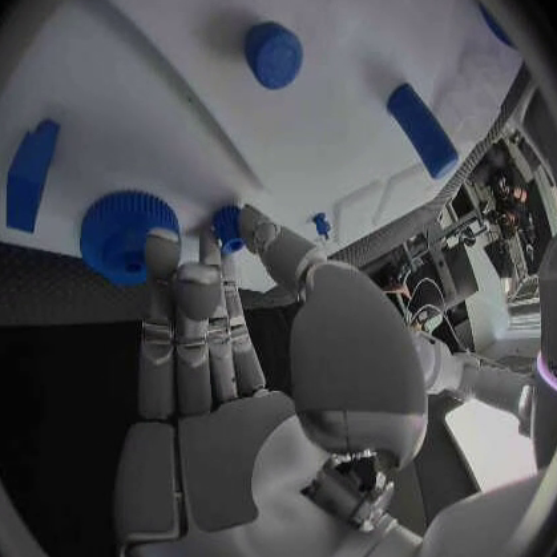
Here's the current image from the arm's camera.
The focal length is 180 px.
How far does the surface at column 362, row 247 lie from the point of view of this shot? 39.9 centimetres.
Find the depth of the surface at column 221, row 157. 7.9 centimetres.
From where this photo was taken, how far away is the blue toothed wheel located at column 117, row 233? 6.5 centimetres.
Please compute the straight-line distance between the surface at column 221, row 157 and the blue toothed wheel located at column 117, row 233. 6.0 centimetres.
